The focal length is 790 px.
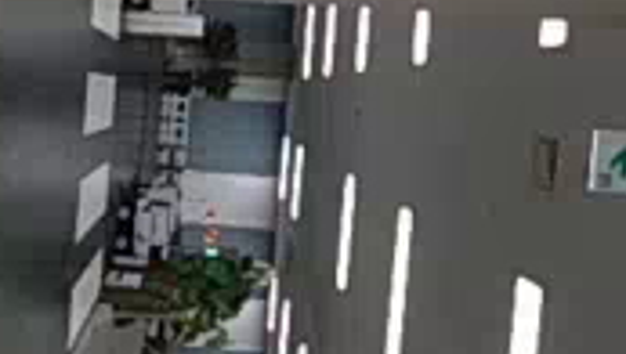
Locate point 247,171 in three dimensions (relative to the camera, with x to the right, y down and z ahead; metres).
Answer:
(-0.892, -0.075, 10.522)

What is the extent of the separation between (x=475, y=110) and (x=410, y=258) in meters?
1.617

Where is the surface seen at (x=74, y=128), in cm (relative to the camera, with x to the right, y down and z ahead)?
(-182.9, -36.7, 582.0)

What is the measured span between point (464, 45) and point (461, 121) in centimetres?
50.2

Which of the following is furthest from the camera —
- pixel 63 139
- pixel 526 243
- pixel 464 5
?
pixel 63 139

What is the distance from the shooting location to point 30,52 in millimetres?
4177

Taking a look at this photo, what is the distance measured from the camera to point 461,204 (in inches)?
211.47

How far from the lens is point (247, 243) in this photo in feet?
34.748

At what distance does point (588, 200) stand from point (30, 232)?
298.8 centimetres

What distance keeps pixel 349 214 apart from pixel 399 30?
7.309 ft

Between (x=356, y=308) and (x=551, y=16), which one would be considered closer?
(x=551, y=16)

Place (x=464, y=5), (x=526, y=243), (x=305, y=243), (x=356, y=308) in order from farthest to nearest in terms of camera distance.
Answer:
1. (x=305, y=243)
2. (x=356, y=308)
3. (x=526, y=243)
4. (x=464, y=5)

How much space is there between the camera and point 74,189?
19.884ft

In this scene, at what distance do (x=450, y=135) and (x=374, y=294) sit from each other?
93.69 inches

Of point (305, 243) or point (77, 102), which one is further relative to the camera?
point (305, 243)

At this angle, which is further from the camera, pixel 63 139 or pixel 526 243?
pixel 63 139

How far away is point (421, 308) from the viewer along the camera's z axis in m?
6.039

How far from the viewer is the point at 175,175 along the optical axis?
34.275ft

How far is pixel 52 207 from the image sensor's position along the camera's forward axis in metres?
5.213

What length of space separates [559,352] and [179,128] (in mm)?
7212

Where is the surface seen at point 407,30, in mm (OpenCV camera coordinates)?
(765, -1259, 6948)

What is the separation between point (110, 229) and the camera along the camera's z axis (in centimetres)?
860.5

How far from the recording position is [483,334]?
4832 millimetres
